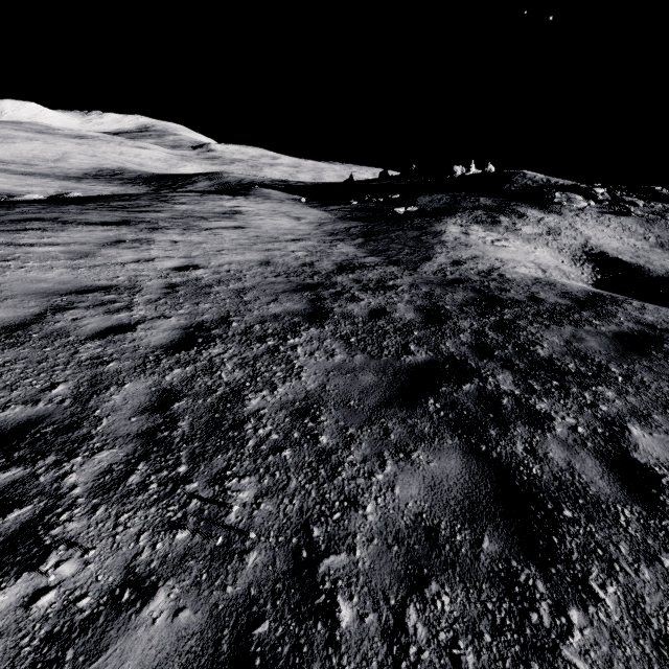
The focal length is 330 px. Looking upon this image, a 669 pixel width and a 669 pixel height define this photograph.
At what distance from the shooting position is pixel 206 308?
570cm

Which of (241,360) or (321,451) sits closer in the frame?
(321,451)

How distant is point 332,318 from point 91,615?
4.56 m

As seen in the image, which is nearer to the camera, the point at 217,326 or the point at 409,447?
the point at 409,447

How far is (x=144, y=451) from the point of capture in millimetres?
2643

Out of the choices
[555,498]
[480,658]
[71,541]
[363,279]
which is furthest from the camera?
[363,279]

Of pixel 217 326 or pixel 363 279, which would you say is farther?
pixel 363 279

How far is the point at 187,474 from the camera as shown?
8.14ft

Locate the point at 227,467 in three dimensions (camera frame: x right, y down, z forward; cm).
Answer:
(-82, 102, 256)

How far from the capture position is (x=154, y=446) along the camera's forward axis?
2693 mm

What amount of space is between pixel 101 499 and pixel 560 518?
3095 millimetres

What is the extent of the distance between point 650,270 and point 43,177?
83.5 m

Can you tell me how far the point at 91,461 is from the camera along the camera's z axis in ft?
8.19

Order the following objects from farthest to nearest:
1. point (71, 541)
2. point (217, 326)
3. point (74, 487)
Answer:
1. point (217, 326)
2. point (74, 487)
3. point (71, 541)

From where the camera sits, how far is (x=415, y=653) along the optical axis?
1.57m

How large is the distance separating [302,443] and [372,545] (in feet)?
3.33

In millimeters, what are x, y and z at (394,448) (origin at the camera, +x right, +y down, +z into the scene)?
(512, 976, 2852)

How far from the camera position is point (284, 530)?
2115 millimetres

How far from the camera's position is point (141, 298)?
231 inches

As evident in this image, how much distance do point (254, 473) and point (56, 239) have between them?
915 centimetres

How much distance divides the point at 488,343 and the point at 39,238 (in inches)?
404

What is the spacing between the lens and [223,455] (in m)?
2.68

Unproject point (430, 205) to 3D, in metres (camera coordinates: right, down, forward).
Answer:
(7.54, -10.18, 26.38)
